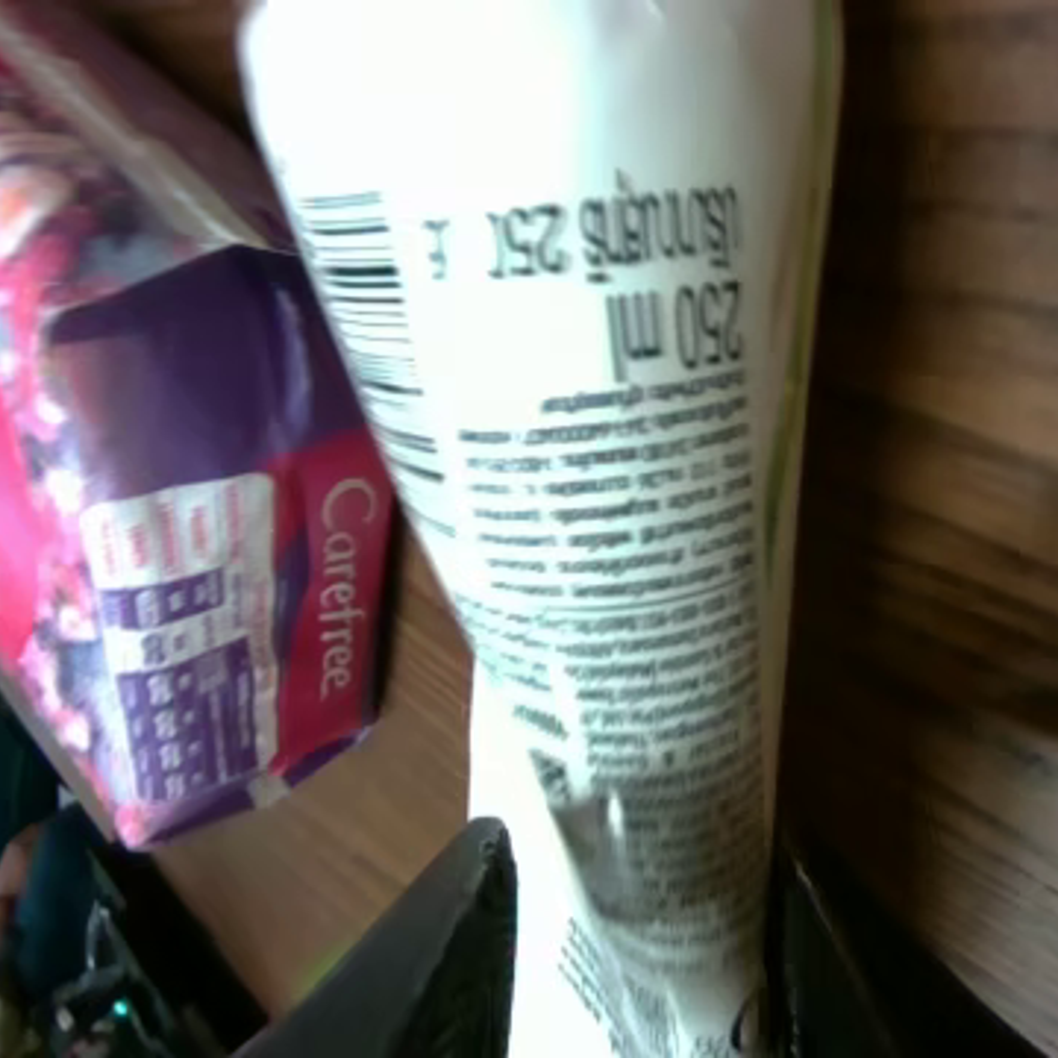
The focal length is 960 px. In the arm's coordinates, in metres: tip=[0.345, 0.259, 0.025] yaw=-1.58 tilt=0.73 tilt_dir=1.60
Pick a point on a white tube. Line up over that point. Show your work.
White tube: at (556, 157)
Going straight down, the gripper lands at: (632, 873)
Error right in the image ~ -0.003 m
Error up in the image ~ 0.067 m
Image right, in the arm's axes = (cos(yaw), sin(yaw)) = (cos(-1.58), sin(-1.58)) = (-0.009, -1.000)
Image up, in the arm's axes = (-sin(yaw), cos(yaw)) = (1.000, -0.009)
Move = error right * image right + error up * image up = -0.003 * (-0.009, -1.000) + 0.067 * (1.000, -0.009) = (0.067, 0.002) m
New position = tip + move = (0.345, 0.259) + (0.067, 0.002) = (0.412, 0.261) m
Length of the move = sqrt(0.067**2 + 0.002**2) = 0.067 m
Lined up already (within 0.02 m)? 0.067 >= 0.02, so no
